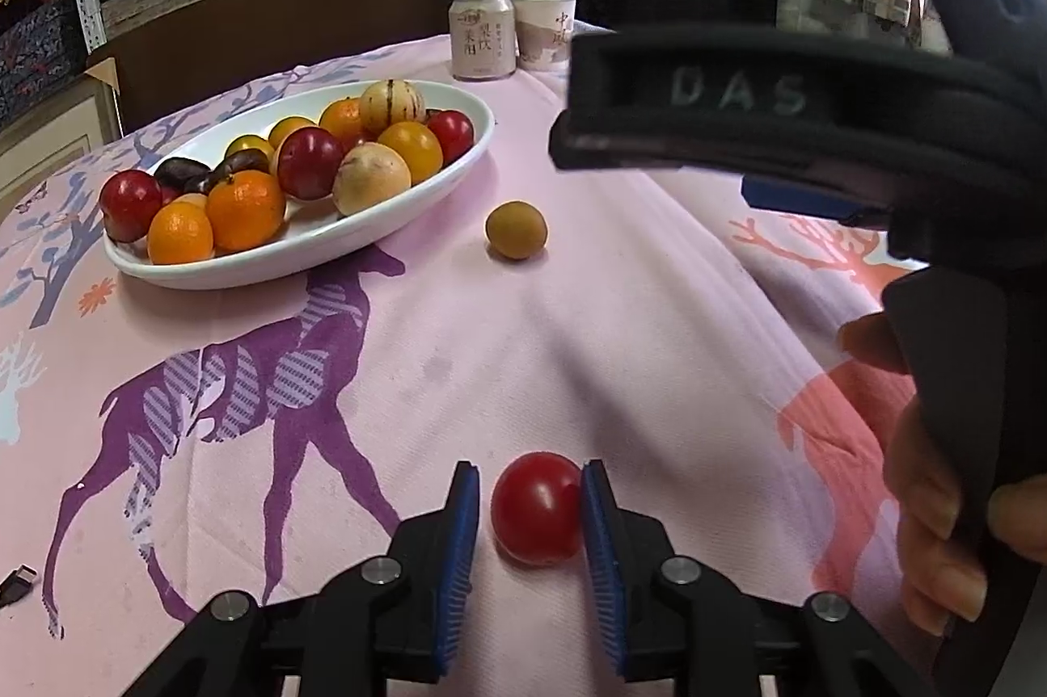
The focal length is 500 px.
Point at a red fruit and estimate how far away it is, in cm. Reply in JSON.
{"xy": [538, 509], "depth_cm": 12.7}
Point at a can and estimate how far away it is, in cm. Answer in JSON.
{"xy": [483, 36], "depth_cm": 40.5}
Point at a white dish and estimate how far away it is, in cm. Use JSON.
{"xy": [404, 208], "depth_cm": 21.1}
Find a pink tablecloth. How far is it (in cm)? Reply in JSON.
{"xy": [614, 342], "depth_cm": 19.4}
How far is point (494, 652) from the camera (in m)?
0.118
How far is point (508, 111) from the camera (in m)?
0.371
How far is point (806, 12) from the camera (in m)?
1.092
